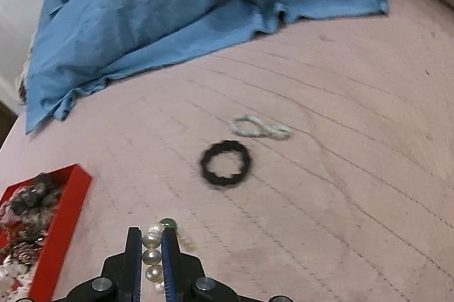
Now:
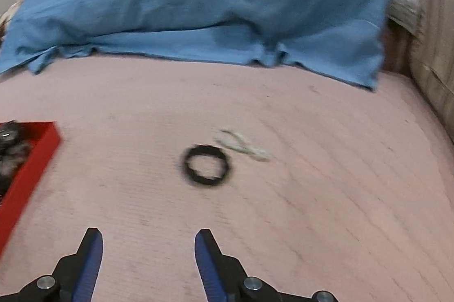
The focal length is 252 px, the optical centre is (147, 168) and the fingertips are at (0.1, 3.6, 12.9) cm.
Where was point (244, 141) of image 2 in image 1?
[261, 123]
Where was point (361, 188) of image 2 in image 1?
[402, 131]
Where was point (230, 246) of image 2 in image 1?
[260, 247]
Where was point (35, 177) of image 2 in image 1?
[72, 219]
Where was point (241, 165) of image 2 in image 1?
[262, 151]
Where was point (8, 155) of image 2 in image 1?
[44, 205]
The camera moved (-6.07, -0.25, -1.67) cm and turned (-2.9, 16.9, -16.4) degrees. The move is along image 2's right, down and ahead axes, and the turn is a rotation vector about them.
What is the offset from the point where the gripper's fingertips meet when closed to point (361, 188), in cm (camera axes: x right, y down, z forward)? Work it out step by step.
In image 1: (402, 131)
Lens distortion: too large to triangulate
Estimated depth ≈ 21.1 cm
Right of the camera ≈ 24.7 cm
Down from the camera ≈ 2.3 cm
From the fingertips = (right, down, depth) - fingertips = (24.7, 2.3, 21.1) - (0.1, 3.6, 12.9) = (24.6, -1.3, 8.2) cm
Would closing now pinch that exact spot? no
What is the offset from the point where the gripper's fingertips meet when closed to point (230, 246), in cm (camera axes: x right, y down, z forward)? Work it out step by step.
In image 1: (260, 247)
Lens distortion: significant, but it mostly cancels in the depth
Corrected for the turn = (260, 247) rotated by (2.9, -16.9, 16.4) degrees = (157, 245)
Shift in x = 157 - 230 = -73 px
Pixels from centre = 157 - 147 = 10 px
Depth = (focal length · move right - pixels from centre · move ahead) / shift = (252 · (-6.07) - 10 · (-1.67)) / (-73) = (-1529.64 - (-16.7)) / (-73) = -1512.94 / (-73) = 20.7 cm
Right of the camera ≈ 7.4 cm
Down from the camera ≈ 6.9 cm
From the fingertips = (right, down, depth) - fingertips = (7.4, 6.9, 20.7) - (0.1, 3.6, 12.9) = (7.3, 3.3, 7.8) cm
Would closing now pinch that exact spot? no
